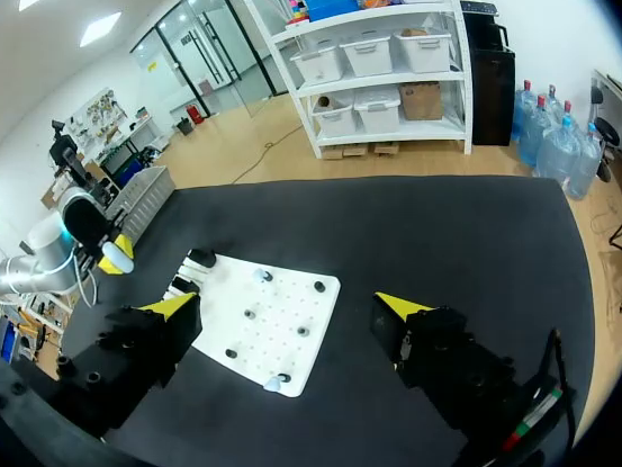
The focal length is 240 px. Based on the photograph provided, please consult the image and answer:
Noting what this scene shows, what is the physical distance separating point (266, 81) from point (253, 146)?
160.6cm

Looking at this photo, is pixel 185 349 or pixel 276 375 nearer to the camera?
pixel 185 349

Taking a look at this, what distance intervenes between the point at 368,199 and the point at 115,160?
4.12 meters

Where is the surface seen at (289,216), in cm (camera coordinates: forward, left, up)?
(40.2, 3.6, 2.9)

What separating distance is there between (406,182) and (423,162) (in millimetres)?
1271

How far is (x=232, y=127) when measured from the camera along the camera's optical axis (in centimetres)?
292.6

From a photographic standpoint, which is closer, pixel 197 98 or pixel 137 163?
pixel 137 163

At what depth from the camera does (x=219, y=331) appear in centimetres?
29.9

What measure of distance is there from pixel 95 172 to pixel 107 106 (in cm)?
147.9

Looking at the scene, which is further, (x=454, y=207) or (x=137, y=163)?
(x=137, y=163)

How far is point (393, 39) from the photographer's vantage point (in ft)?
3.39

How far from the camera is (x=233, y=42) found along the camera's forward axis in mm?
2436

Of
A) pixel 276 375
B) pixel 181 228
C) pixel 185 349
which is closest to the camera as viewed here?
pixel 185 349

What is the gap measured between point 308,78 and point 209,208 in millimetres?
1238

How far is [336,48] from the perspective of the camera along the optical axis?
109.8 centimetres

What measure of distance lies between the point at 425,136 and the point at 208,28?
2748 mm

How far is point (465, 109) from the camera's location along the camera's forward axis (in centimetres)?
108.5

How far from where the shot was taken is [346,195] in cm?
38.9

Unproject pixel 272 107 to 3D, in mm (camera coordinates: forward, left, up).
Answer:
(2907, 508, 1722)

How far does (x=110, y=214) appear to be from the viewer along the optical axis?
1.984 feet

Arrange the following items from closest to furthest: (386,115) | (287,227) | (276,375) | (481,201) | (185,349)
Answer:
(185,349), (276,375), (481,201), (287,227), (386,115)

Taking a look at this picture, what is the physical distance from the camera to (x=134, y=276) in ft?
1.47

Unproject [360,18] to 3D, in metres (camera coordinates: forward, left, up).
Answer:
(0.847, -0.290, 1.115)
